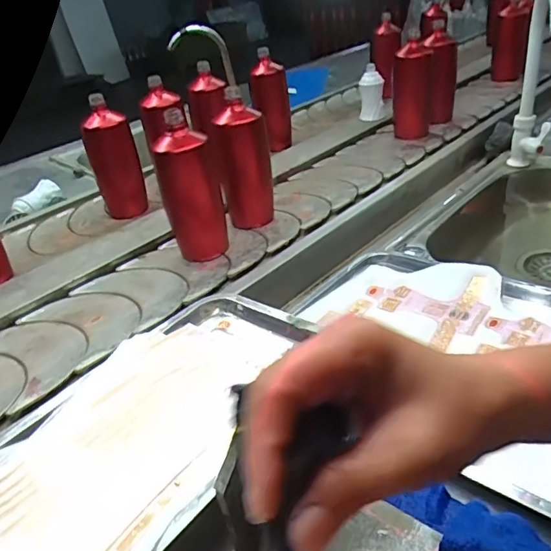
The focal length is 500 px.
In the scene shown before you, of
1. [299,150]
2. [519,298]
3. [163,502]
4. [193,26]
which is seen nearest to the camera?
[163,502]

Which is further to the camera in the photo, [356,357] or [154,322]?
[154,322]

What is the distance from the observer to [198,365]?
0.50m

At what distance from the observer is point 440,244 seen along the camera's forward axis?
1.09 meters

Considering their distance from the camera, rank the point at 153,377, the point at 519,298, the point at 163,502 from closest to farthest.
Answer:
the point at 163,502 < the point at 153,377 < the point at 519,298

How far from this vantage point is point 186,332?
53.5 cm

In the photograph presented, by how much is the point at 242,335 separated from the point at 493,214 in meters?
0.68

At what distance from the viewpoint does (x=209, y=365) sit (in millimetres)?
503

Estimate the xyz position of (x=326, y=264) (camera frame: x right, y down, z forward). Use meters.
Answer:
(0.079, -0.017, 0.786)

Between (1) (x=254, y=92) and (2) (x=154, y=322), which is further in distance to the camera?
(1) (x=254, y=92)

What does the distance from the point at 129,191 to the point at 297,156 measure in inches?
15.47

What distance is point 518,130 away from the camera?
0.91 m

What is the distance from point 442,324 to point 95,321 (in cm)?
42.3

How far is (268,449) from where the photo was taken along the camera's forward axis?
0.577 feet

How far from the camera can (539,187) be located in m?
0.93

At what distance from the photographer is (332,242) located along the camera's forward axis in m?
0.76

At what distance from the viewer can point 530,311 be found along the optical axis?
560 millimetres

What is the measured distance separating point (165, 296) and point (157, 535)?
1.204 ft

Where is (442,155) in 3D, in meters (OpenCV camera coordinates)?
(0.328, -0.236, 0.986)

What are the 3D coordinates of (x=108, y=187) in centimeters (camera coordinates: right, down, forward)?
(-30.7, -16.2, 92.2)

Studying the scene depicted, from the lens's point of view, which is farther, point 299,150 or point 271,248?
point 299,150

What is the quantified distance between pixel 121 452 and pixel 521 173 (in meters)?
0.83

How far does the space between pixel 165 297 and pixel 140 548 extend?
37.0 centimetres
